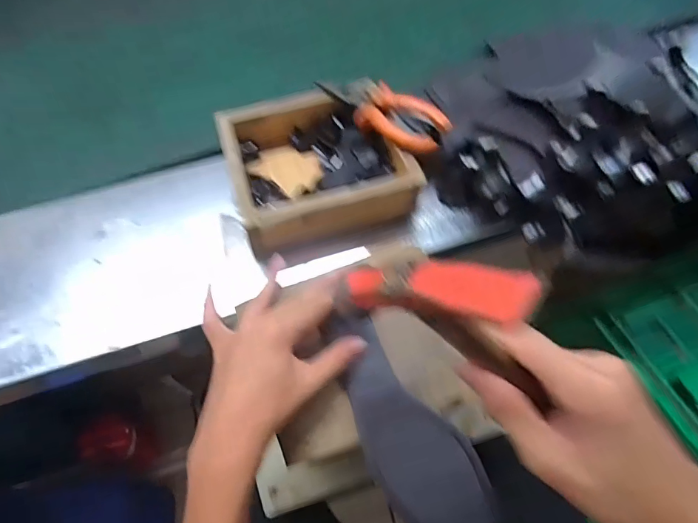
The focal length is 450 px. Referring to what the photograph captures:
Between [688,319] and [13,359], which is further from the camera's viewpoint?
[688,319]

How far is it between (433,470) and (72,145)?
0.67m

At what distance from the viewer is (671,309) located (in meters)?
0.70

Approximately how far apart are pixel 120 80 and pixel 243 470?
666 millimetres

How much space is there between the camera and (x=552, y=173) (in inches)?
18.25

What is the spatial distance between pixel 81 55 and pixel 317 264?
0.59 m

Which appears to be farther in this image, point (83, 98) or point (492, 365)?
point (83, 98)

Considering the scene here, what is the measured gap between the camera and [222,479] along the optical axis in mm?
305

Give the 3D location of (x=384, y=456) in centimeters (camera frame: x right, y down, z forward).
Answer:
(2.7, 15.3, 35.8)

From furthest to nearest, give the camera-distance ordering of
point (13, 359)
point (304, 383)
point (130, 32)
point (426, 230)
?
point (130, 32)
point (426, 230)
point (13, 359)
point (304, 383)

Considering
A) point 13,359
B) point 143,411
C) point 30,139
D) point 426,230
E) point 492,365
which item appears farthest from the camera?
point 143,411

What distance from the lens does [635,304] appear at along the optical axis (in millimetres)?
692

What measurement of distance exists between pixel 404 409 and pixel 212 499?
159 mm

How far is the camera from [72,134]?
0.67 meters

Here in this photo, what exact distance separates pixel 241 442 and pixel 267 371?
5.3cm

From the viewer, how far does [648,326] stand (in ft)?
2.25

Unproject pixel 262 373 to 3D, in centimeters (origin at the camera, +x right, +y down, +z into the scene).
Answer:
(-6.6, 8.4, 33.7)

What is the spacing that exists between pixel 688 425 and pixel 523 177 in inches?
17.43

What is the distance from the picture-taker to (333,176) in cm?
48.2

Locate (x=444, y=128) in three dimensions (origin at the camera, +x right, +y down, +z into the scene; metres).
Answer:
(0.092, -0.130, 0.455)

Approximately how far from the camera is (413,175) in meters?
0.44

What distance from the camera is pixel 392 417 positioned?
36.9cm
